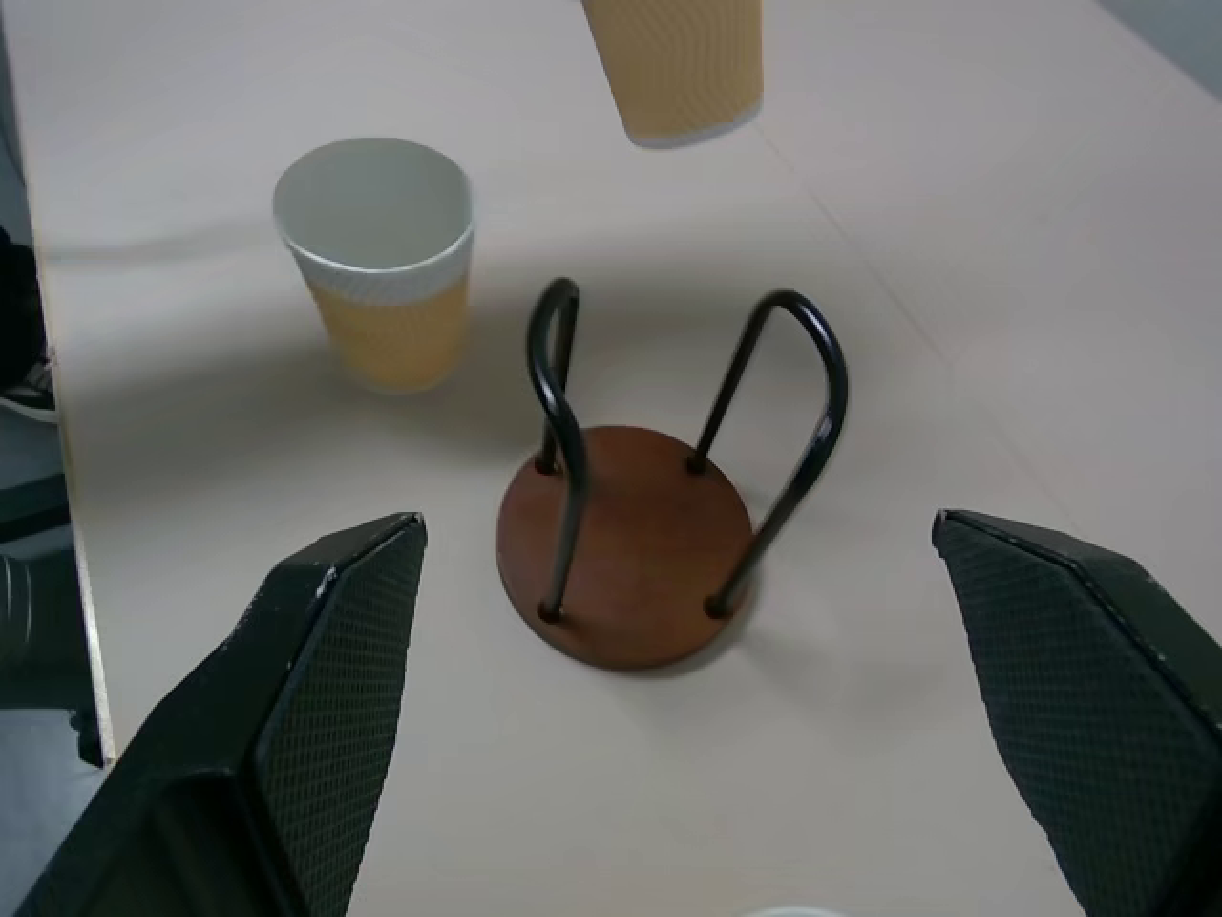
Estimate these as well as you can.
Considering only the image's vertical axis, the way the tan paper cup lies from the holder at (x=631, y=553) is up.
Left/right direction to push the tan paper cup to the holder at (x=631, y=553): right.
